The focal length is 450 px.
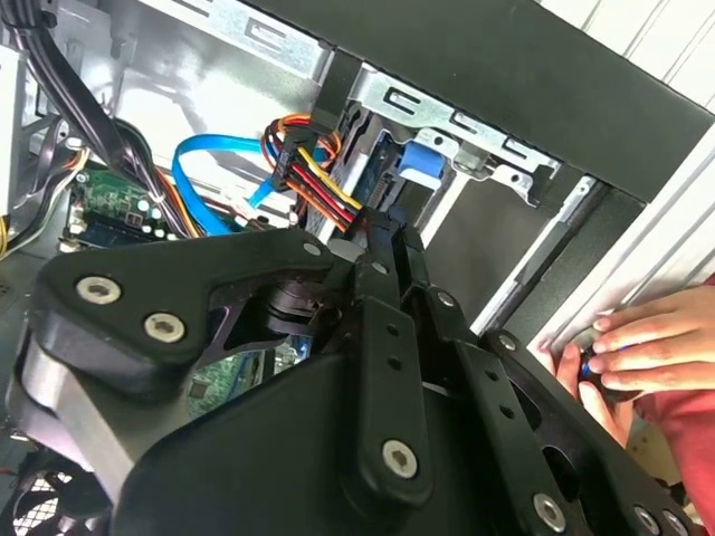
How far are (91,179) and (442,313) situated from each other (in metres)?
0.288

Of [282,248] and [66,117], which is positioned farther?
[66,117]

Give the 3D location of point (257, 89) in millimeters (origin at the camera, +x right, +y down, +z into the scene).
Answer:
(-66, -119, 299)

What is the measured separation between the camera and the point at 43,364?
0.218ft

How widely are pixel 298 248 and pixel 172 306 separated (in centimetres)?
4.1

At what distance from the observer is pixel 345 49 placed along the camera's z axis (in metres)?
0.134

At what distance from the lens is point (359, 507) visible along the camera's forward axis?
0.060 metres

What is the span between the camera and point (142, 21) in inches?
10.66

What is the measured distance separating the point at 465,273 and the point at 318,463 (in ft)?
0.700

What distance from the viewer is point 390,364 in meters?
0.083

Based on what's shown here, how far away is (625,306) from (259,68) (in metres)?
0.398

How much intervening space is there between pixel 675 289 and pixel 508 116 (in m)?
0.390

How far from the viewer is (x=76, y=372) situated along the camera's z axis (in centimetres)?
6.5

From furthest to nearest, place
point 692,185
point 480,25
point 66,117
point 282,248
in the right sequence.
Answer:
point 692,185, point 66,117, point 480,25, point 282,248

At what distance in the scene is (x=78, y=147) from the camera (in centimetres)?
26.3

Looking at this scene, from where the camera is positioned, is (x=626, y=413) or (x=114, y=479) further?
(x=626, y=413)

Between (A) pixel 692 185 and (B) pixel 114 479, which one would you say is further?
(A) pixel 692 185

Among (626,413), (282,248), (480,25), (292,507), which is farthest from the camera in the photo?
(626,413)

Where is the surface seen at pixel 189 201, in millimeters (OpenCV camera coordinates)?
(-63, -24, 168)

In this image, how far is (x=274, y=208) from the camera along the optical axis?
0.341m

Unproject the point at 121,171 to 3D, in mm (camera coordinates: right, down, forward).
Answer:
(-126, -51, 236)

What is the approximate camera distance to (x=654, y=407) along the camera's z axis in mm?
674

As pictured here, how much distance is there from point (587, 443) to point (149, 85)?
31.4 centimetres
